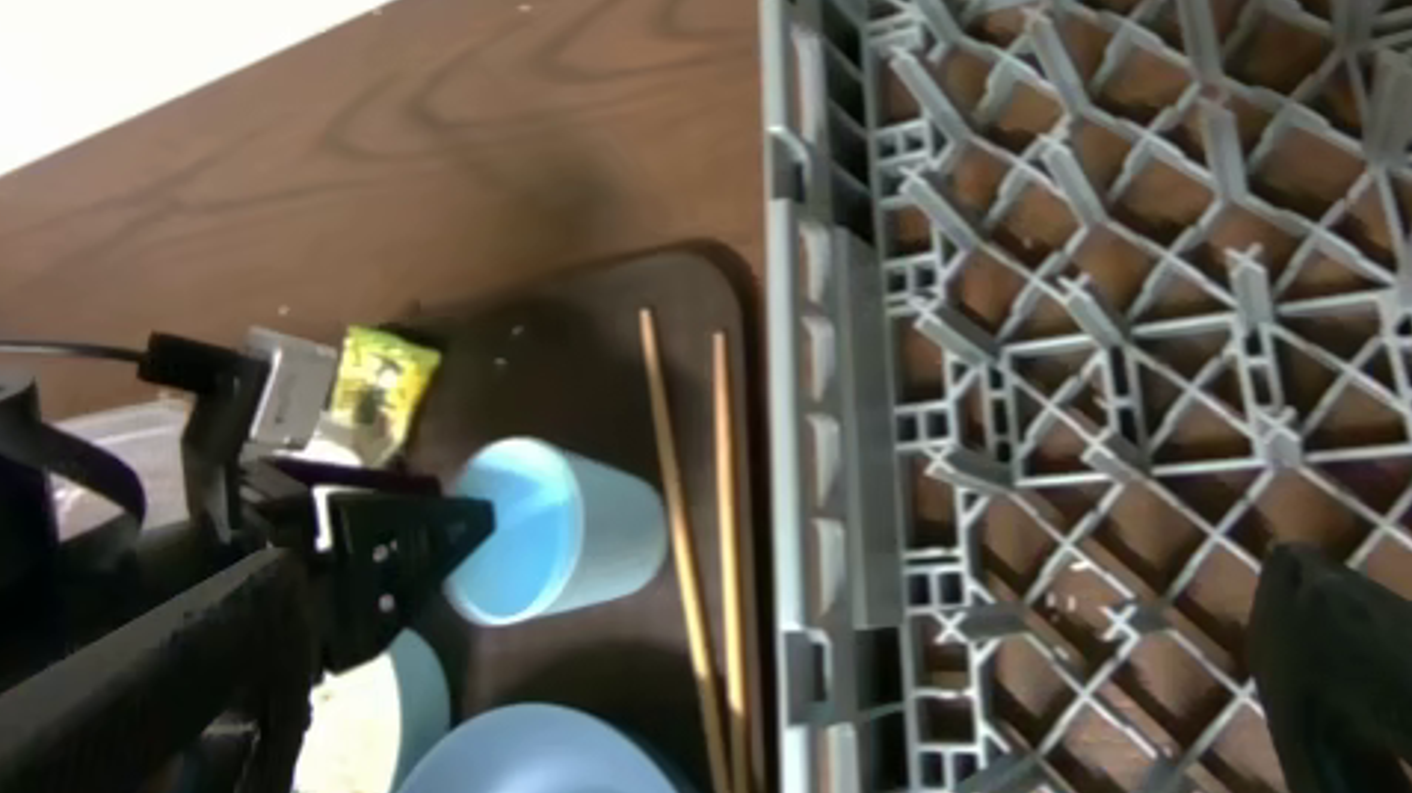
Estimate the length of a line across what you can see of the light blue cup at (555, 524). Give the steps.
Actual size ≈ 6.7 cm
Edges: (555, 448), (555, 613)
Size in the image = 613 − 448 = 165 px
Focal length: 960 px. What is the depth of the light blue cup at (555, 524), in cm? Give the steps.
Distance from the camera = focal length × actual size ÷ size in the image = 960 × 6.7 ÷ 165 = 39.0 cm
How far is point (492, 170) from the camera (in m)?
0.59
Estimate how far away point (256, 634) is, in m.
0.08
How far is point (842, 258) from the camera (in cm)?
40.5
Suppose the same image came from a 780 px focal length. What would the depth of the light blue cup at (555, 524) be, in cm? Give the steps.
Distance from the camera = focal length × actual size ÷ size in the image = 780 × 6.7 ÷ 165 = 31.7 cm
